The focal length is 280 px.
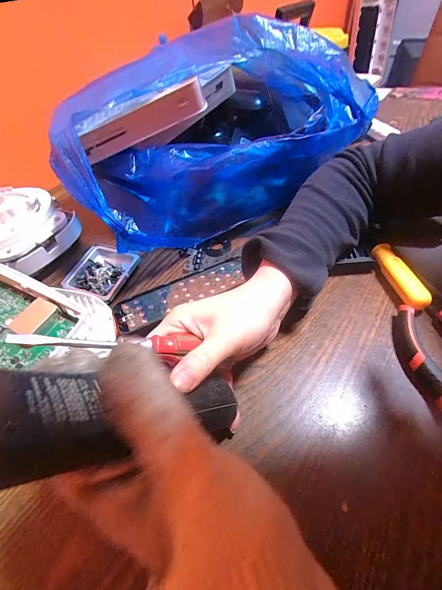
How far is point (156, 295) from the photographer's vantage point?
11.46 inches

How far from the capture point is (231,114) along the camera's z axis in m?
0.406

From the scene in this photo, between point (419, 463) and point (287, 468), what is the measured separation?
8.8 cm

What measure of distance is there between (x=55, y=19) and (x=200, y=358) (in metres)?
0.323

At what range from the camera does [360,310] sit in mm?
273

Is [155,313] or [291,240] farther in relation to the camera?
[155,313]

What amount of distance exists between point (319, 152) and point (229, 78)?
0.161m

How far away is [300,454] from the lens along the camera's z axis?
0.644 feet

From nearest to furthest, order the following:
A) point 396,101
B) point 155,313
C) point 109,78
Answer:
point 155,313 < point 109,78 < point 396,101

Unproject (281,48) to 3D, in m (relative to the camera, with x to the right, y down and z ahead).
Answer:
(0.070, -0.286, 0.335)

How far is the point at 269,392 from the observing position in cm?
22.9

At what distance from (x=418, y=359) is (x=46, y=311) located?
319 mm

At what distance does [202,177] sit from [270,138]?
3.19 inches

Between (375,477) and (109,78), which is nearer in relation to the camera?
(375,477)

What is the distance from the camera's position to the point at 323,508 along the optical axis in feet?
0.573

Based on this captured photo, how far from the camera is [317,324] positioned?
10.51 inches

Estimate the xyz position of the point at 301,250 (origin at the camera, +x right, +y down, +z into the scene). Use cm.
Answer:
(6.6, -3.7, 23.5)

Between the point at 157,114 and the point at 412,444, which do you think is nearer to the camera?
the point at 412,444

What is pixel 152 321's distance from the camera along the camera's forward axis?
272 millimetres

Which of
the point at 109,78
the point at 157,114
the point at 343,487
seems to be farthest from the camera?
the point at 109,78

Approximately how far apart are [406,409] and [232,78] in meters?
0.417

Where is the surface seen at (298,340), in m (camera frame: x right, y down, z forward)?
(0.070, 0.042, 0.258)

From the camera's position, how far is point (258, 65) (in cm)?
34.1
